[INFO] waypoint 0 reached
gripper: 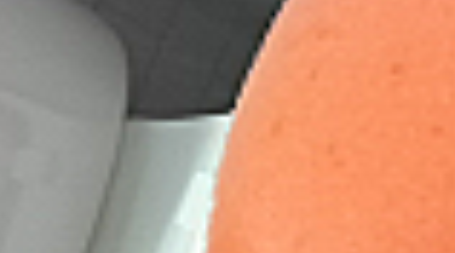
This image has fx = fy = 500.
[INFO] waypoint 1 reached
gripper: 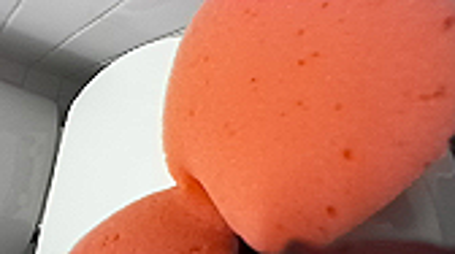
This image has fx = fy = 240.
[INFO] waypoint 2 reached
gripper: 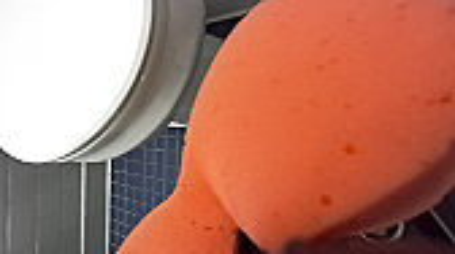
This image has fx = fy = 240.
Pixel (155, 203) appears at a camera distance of 862 mm.
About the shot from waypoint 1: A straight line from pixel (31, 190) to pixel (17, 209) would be 39 mm long.
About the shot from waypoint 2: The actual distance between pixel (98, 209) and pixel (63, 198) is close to 156 mm.
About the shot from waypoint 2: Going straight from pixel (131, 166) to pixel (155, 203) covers 187 mm.
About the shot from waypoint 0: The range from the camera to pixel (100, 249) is 344 mm.
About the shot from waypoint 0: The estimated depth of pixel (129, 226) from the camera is 335 mm.
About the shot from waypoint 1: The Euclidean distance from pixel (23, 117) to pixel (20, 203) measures 167 mm.
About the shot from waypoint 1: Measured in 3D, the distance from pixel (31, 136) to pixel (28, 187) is 100 mm.
